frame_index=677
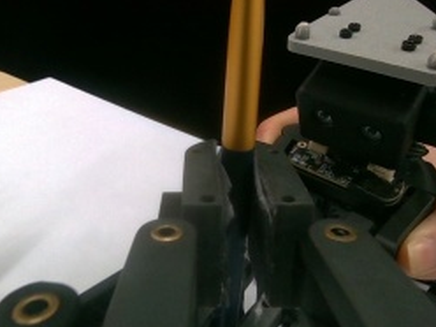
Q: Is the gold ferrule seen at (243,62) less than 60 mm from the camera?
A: no
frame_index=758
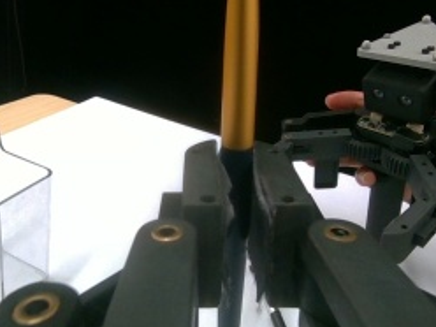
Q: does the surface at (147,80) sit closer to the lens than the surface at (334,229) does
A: no
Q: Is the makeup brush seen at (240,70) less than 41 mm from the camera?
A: no
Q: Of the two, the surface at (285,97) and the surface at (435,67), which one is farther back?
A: the surface at (285,97)
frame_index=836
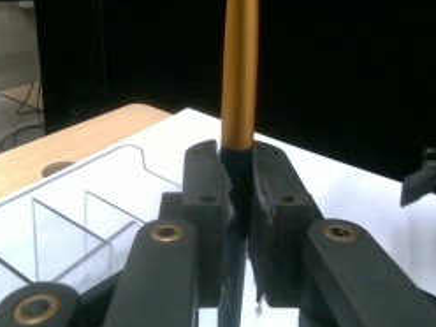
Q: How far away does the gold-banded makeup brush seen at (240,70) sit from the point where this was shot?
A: 88 mm
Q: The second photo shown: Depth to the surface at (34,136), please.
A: 435 mm
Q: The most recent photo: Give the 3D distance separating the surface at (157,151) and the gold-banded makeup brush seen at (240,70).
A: 407 mm
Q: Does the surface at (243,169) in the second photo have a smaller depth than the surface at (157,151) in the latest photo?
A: yes
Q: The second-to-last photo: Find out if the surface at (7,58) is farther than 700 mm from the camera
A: yes
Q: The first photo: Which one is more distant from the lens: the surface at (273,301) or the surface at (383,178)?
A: the surface at (383,178)
